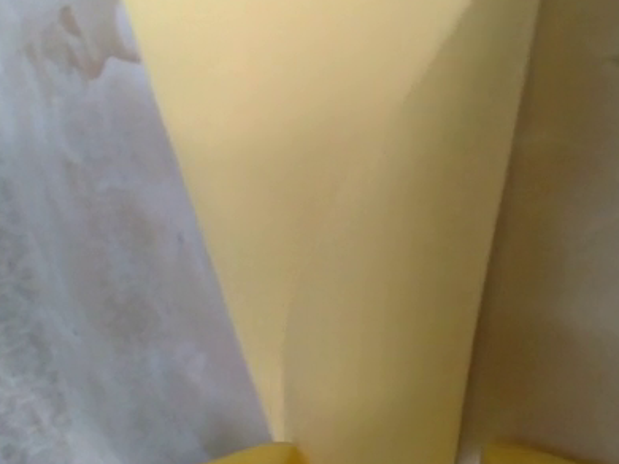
Tell me the distance from the viewpoint to the spot at (x=37, y=337). Measure in mm. Answer in JSON.
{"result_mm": 294}
How far is the spot at (x=37, y=337) away from the spot at (x=118, y=406), in mm? Answer in JSON.
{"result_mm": 86}
Compared with the spot at (x=96, y=30), is the spot at (x=211, y=177) closer to the camera? Answer in JSON.
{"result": true}
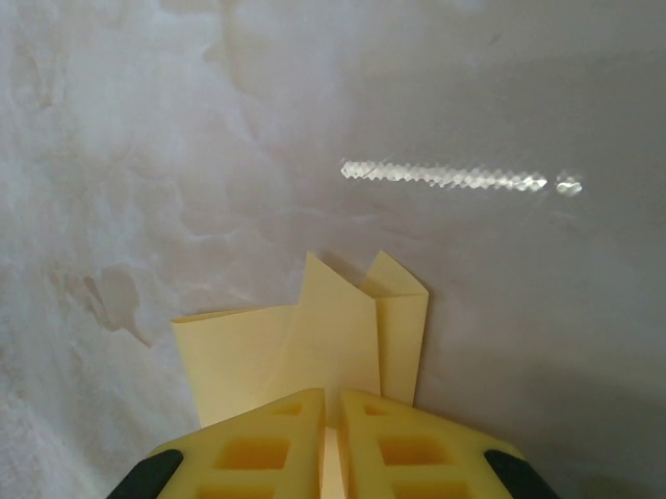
Tell me the distance from the viewpoint to the spot at (x=151, y=90). Measure in mm. Answer in JSON.
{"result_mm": 108}
How far is the spot at (x=151, y=90) away from the spot at (x=454, y=463), in mm? Answer in JSON.
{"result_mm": 111}
Compared with the spot at (x=454, y=463), is the spot at (x=87, y=226) closer to the camera? Answer in JSON.
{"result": false}
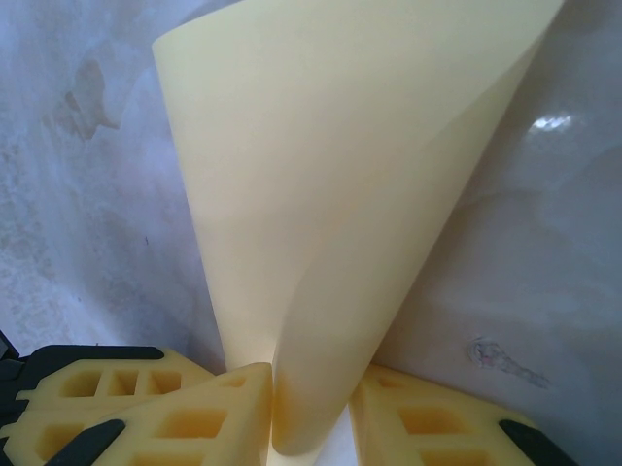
Tell me the distance from the viewpoint to the spot at (x=338, y=392). Measure in mm. Answer in JSON.
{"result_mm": 90}
How far is the spot at (x=8, y=140) away from the spot at (x=332, y=98), in mm? Answer in JSON.
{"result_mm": 245}
Compared with the spot at (x=8, y=140), is the spot at (x=320, y=160) closer to the camera? Answer in JSON.
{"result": true}
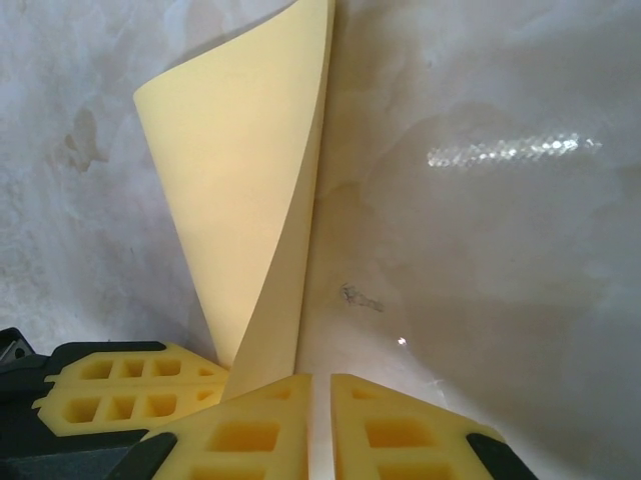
Tell me the distance from the viewpoint to the spot at (x=222, y=271). Measure in mm. Answer in JSON.
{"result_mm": 134}
How far is the spot at (x=422, y=53) away from the spot at (x=503, y=289), in mm? Answer in JSON.
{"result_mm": 52}
Compared with the spot at (x=80, y=435), is the spot at (x=4, y=152) closer to the camera? Answer in JSON.
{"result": false}
